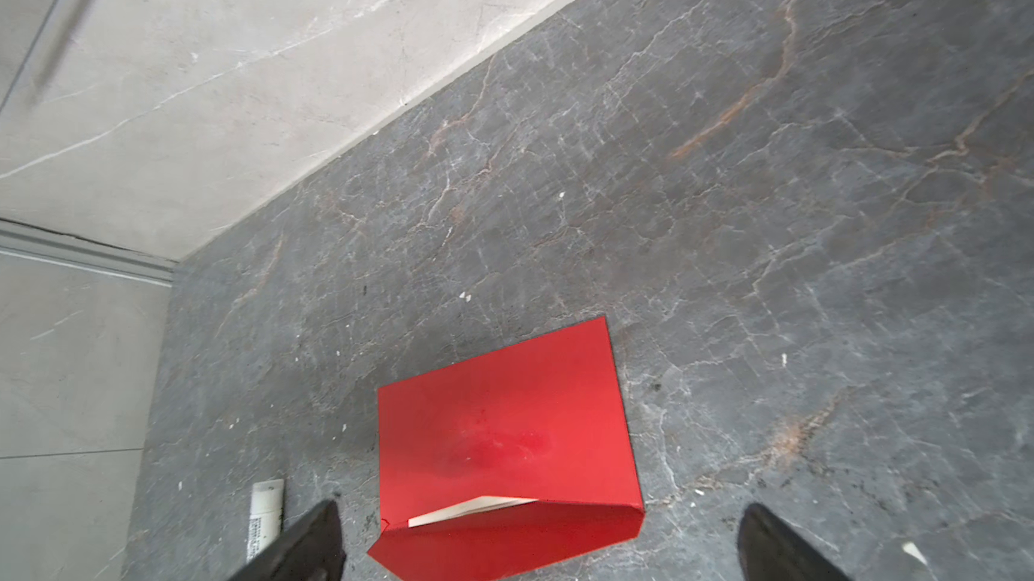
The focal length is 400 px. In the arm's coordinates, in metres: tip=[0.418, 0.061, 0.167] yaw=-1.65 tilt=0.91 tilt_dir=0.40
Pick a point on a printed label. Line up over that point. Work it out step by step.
Printed label: at (266, 515)
Where the gripper would land: (679, 464)
Error right in the picture ≈ -0.380 m
Error up in the picture ≈ -0.051 m
Picture right, in the arm's axes = (cos(yaw), sin(yaw)) = (cos(-1.65), sin(-1.65)) = (-0.079, -0.997)
Picture up, in the arm's axes = (-sin(yaw), cos(yaw)) = (0.997, -0.079)
Move = error right × picture right + error up × picture up = -0.380 × (-0.079, -0.997) + (-0.051) × (0.997, -0.079) = (-0.021, 0.383) m
Goal = tip + move = (0.418, 0.061) + (-0.021, 0.383) = (0.397, 0.444) m
Distance to move = √((-0.021)² + 0.383²) = 0.384 m
Lined up before the move (within 0.02 m)? 0.384 ≥ 0.02, so no
